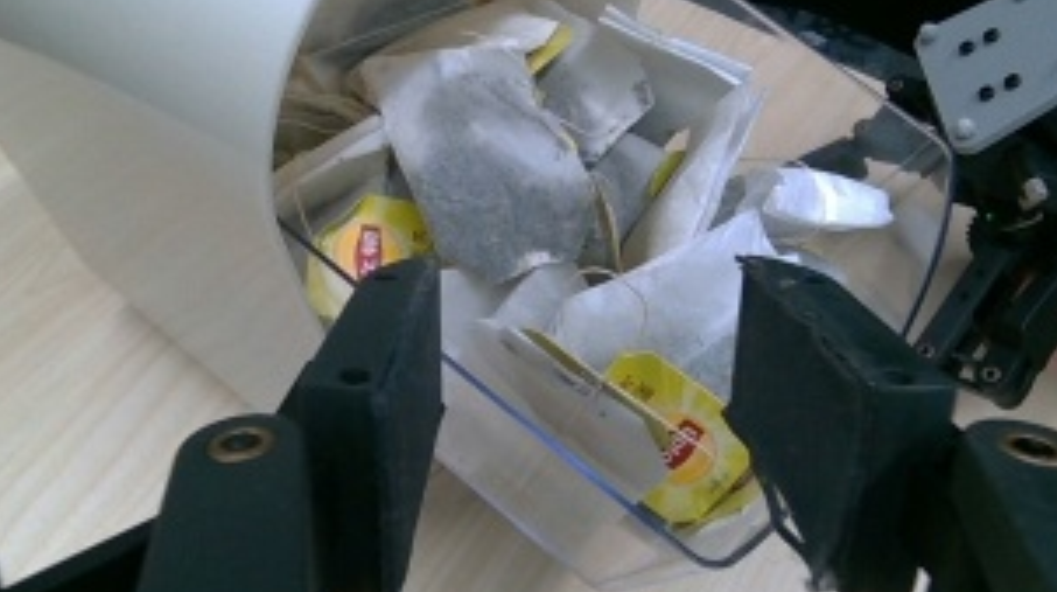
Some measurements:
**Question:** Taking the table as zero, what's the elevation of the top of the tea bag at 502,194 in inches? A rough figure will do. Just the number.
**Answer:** 6

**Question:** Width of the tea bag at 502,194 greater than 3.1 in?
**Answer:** no

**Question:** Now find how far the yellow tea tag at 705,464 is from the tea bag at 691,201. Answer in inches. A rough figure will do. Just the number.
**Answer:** 2

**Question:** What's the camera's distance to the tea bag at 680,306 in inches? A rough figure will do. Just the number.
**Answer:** 6

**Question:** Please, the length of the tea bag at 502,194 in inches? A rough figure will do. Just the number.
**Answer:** 2

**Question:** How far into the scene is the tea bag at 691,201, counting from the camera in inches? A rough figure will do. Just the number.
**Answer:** 7

